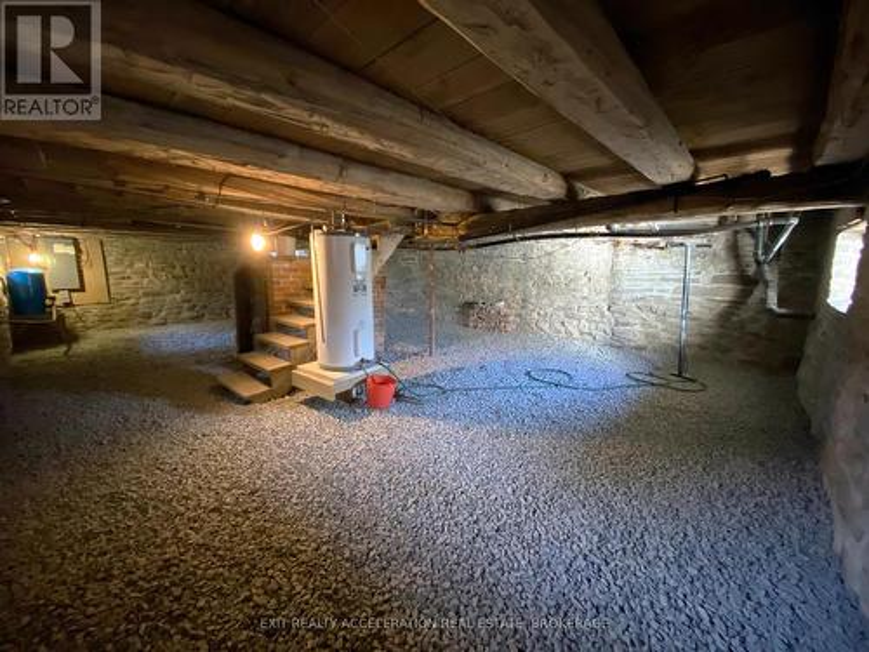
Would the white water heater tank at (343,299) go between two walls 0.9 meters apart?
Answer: Yep
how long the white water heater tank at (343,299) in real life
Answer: Approximately 1.19 meters
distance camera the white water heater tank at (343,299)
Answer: Approximately 3.66 meters
